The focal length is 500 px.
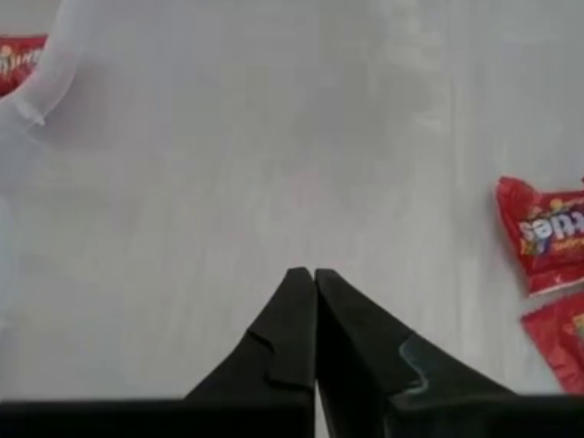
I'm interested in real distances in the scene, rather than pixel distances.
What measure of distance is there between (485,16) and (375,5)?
0.251ft

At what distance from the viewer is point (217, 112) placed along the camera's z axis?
343 mm

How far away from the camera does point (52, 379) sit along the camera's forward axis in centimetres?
29.5

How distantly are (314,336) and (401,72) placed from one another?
0.298 meters

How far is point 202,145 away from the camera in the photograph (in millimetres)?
336

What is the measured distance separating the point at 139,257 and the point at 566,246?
252 mm

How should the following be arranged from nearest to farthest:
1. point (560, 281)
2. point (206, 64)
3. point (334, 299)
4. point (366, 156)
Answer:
point (334, 299), point (560, 281), point (366, 156), point (206, 64)

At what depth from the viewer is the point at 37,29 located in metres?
0.382

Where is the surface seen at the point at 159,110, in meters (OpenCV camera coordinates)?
(-0.095, -0.077, 0.348)

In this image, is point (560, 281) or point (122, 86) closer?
point (560, 281)

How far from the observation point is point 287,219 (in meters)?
0.314

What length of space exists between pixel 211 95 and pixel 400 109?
0.131 metres

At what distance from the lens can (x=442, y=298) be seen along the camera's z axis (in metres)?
0.291

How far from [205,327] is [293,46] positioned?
20.5 cm

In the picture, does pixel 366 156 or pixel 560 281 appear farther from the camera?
pixel 366 156

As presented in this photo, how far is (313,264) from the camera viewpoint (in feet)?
0.995

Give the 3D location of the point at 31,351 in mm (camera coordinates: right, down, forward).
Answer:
(-163, 83, 301)

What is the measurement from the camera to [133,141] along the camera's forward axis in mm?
342

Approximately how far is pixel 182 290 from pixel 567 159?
0.252 meters

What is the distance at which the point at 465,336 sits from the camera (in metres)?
0.283

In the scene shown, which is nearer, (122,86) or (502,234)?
(502,234)

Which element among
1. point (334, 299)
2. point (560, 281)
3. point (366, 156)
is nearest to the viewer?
point (334, 299)

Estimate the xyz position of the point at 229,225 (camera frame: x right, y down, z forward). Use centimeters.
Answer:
(-4.0, 0.4, 31.6)
